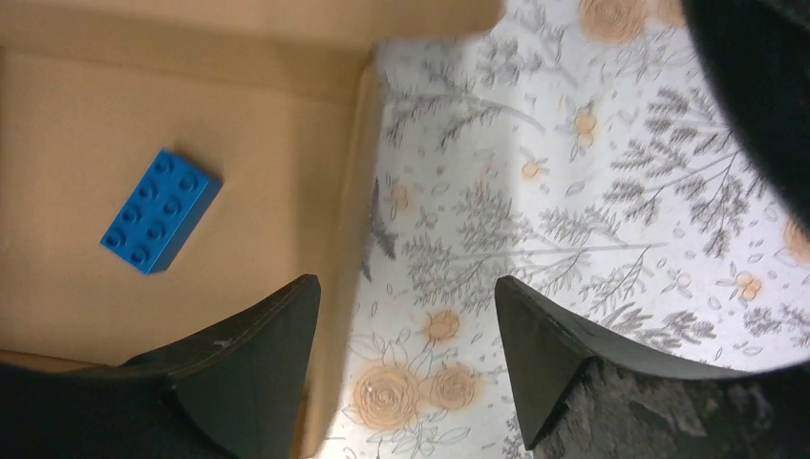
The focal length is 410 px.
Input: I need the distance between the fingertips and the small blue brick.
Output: 15.4 cm
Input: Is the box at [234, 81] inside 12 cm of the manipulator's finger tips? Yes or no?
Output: No
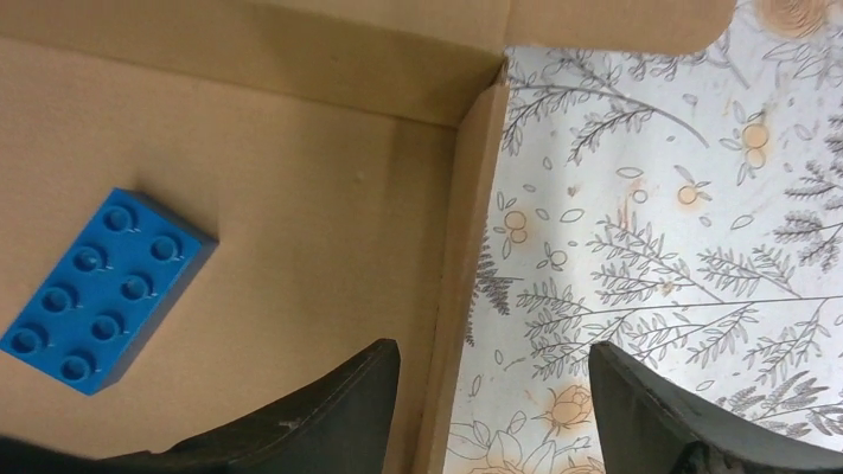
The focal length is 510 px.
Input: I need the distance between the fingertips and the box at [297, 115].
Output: 12.5 cm
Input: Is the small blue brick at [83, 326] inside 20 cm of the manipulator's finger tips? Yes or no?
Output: Yes
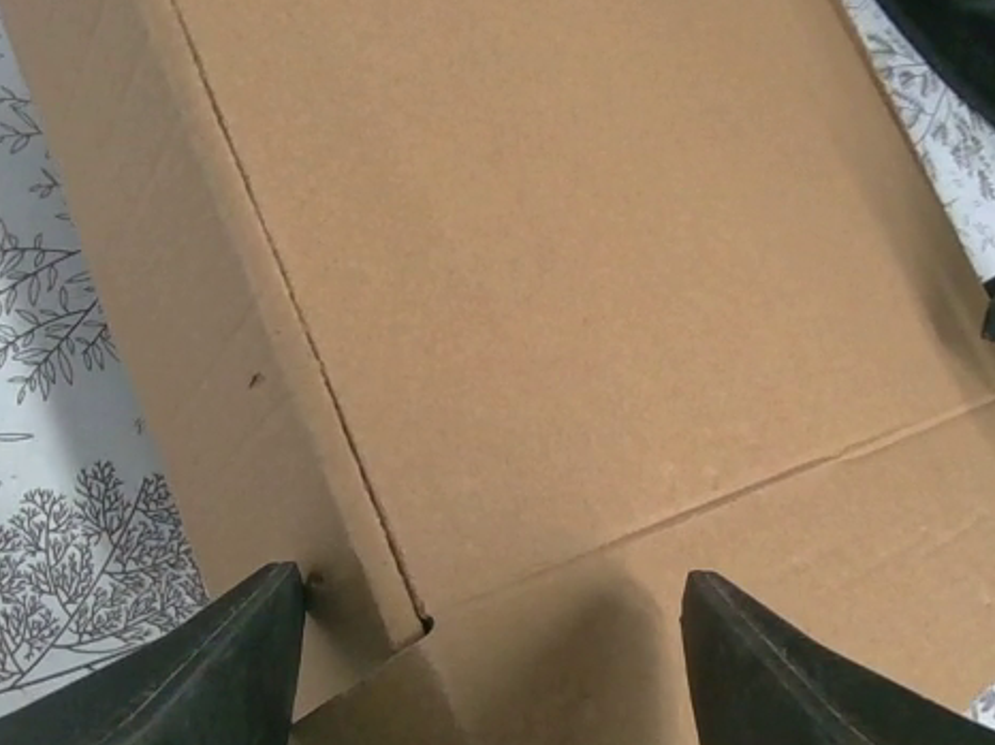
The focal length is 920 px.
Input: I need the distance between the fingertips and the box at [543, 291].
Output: 5.7 cm
